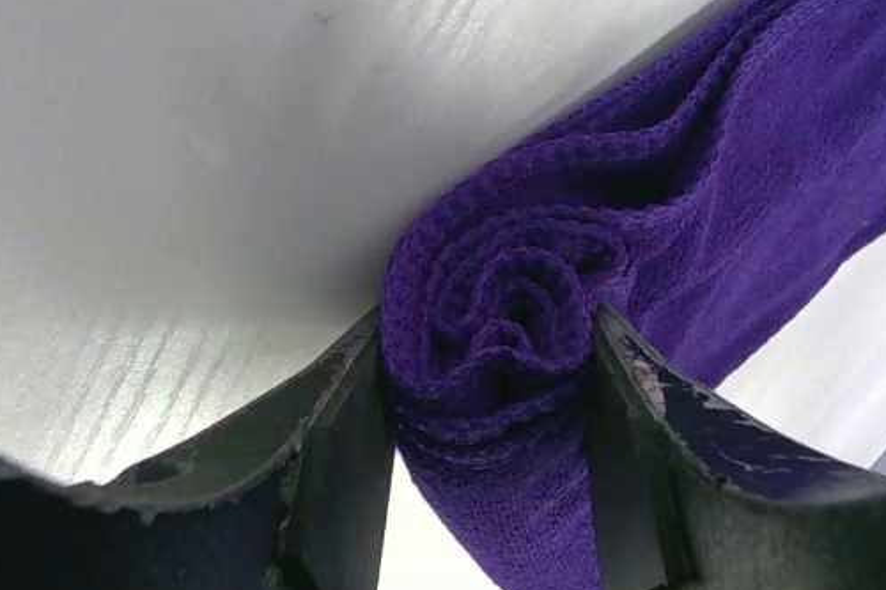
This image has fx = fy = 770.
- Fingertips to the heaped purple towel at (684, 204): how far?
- 4.9 cm.
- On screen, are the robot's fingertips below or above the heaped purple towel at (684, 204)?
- Below.
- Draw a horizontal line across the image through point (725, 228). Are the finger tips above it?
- No.
